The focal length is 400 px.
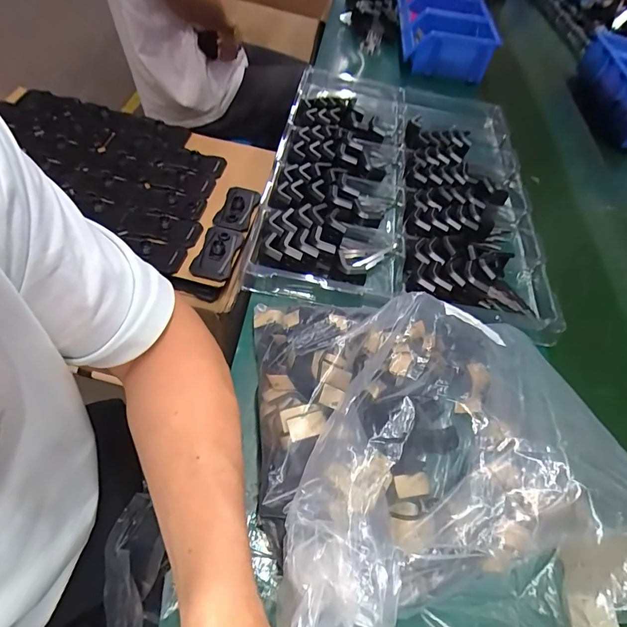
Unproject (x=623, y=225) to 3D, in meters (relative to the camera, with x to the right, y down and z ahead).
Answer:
(0.549, -0.155, 0.711)

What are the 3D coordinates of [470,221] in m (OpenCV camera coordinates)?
(0.195, -0.114, 0.497)

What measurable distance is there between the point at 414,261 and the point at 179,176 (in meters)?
0.461

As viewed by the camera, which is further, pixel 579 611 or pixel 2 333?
pixel 579 611

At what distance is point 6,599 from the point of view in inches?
12.09

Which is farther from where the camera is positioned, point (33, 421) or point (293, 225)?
point (293, 225)

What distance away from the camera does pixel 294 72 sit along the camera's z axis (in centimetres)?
102.1

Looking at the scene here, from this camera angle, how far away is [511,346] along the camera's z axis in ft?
1.135

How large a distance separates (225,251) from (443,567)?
0.501m

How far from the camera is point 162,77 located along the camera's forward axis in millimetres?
901

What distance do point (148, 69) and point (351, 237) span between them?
0.708m

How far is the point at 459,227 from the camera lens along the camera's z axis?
49.4cm

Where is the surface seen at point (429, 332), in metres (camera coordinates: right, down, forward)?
(0.116, 0.019, 0.402)

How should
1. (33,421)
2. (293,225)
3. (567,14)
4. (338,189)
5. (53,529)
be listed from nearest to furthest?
(33,421)
(53,529)
(293,225)
(338,189)
(567,14)

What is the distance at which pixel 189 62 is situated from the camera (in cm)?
90.8

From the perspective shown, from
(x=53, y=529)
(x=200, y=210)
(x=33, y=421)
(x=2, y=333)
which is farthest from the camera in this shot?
(x=200, y=210)

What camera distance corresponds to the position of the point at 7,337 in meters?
0.246

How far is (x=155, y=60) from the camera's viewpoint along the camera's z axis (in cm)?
87.0

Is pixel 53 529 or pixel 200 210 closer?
pixel 53 529

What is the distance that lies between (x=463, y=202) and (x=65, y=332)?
18.20 inches

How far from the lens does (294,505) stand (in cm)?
27.8

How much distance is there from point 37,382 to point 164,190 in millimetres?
479

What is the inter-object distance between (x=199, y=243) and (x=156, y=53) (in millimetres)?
520
